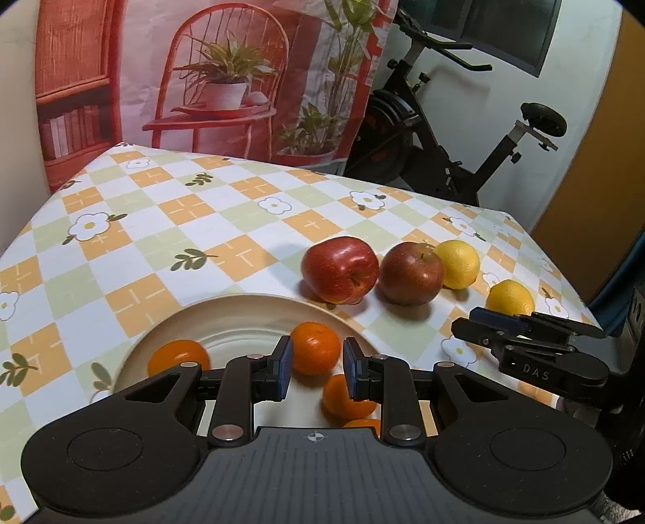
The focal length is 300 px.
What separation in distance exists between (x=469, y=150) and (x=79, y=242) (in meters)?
1.543

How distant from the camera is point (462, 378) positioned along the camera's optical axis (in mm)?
86

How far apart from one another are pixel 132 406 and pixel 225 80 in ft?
2.873

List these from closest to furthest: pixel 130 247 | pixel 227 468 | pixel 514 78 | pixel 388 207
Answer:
pixel 227 468 → pixel 130 247 → pixel 388 207 → pixel 514 78

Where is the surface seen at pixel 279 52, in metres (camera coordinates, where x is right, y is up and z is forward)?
(-0.114, 0.676, 0.742)

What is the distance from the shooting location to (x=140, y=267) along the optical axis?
0.833 feet

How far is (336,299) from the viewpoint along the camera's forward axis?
253 millimetres

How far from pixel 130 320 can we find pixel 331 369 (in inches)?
6.60

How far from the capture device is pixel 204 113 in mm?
722

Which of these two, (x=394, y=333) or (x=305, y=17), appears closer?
(x=394, y=333)

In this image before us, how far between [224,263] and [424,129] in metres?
1.214

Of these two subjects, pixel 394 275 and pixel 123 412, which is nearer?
pixel 123 412

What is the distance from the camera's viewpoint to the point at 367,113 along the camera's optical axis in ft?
4.190

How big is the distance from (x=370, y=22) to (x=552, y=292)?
1127mm

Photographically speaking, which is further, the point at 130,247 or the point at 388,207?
the point at 388,207

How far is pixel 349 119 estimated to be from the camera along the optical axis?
3.860ft

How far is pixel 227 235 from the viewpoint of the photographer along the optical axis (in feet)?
1.042

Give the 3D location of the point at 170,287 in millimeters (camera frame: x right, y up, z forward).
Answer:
(-130, -13, 247)

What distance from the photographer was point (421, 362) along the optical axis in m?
0.251

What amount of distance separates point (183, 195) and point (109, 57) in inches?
18.70

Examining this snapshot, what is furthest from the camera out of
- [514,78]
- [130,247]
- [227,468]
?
[514,78]

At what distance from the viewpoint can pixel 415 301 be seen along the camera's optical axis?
0.275 metres

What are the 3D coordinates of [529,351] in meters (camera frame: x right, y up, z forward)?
(0.148, -0.055, 0.167)
